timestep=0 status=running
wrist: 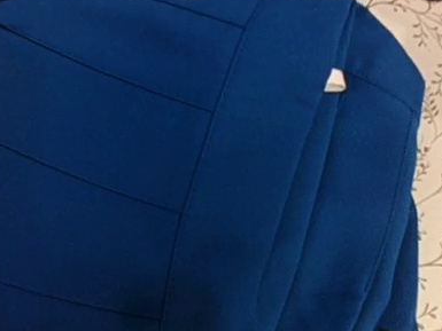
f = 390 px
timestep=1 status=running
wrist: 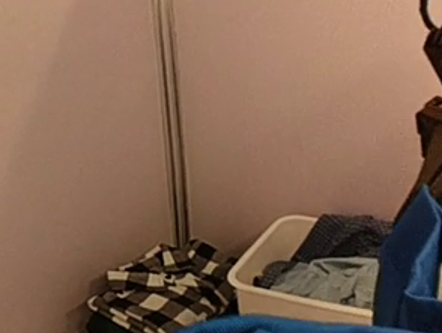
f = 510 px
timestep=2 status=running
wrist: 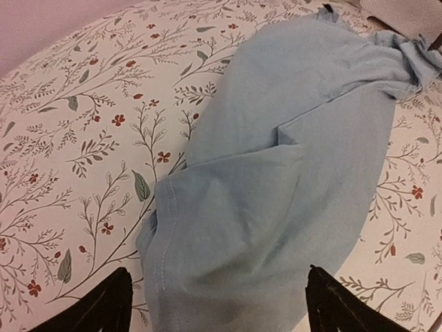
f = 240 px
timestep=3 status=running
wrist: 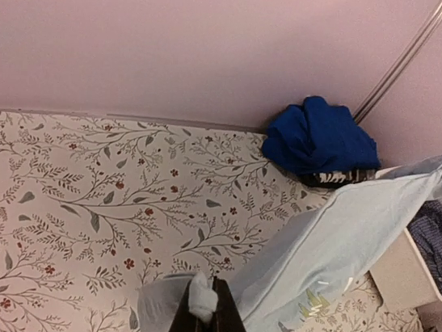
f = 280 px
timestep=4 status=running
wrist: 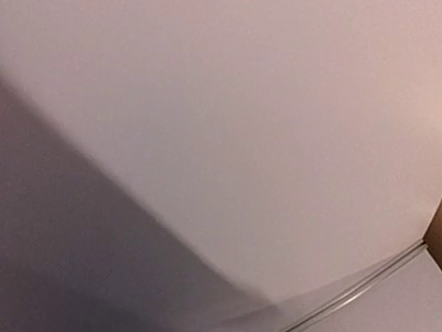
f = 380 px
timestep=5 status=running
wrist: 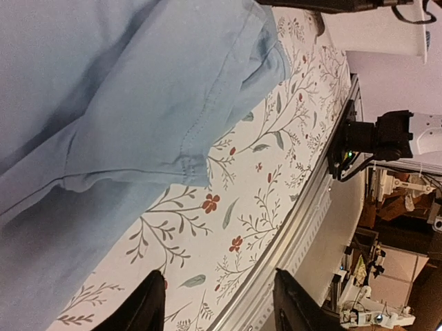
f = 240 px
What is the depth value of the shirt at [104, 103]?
around 110 mm
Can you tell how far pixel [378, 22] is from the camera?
around 236 mm
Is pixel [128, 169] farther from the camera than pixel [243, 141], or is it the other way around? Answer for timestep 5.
pixel [243, 141]
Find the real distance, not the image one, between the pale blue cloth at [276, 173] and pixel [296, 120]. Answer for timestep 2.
around 64 mm
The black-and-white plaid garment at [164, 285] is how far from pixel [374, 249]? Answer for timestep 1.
around 378 mm
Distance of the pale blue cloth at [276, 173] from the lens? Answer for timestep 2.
around 165 mm
